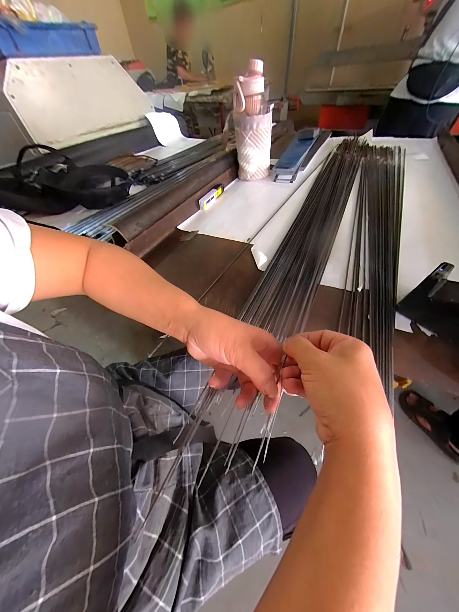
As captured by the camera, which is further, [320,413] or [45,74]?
[45,74]

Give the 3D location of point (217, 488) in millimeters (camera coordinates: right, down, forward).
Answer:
(-20, 293, 335)

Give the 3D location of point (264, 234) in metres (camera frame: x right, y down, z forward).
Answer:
(0.078, -0.156, 0.457)

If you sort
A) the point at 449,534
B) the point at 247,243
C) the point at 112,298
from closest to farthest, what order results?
the point at 112,298, the point at 247,243, the point at 449,534

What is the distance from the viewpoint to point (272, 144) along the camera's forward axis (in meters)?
0.874

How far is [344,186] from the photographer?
1.942 feet

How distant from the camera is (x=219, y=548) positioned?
0.286 meters

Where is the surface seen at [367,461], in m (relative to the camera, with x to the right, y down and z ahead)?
(0.080, 0.090, 0.121)

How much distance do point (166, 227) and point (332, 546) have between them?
1.687 feet

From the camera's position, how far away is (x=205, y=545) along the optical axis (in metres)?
0.288

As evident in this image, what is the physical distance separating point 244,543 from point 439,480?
37.76 inches

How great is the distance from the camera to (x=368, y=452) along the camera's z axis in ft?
0.400

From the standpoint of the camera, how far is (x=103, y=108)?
3.268ft

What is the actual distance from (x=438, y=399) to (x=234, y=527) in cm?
113.7

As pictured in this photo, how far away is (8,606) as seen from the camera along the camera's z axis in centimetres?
11.7

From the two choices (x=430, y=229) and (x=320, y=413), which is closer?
(x=320, y=413)

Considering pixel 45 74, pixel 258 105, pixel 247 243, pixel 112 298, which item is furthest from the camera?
pixel 45 74

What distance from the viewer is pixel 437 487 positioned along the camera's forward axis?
2.529 ft

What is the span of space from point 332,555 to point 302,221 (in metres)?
0.499

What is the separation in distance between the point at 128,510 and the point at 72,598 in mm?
70

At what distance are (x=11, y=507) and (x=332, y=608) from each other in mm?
198

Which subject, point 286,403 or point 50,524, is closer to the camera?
point 50,524

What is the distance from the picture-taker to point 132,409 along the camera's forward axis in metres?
0.327
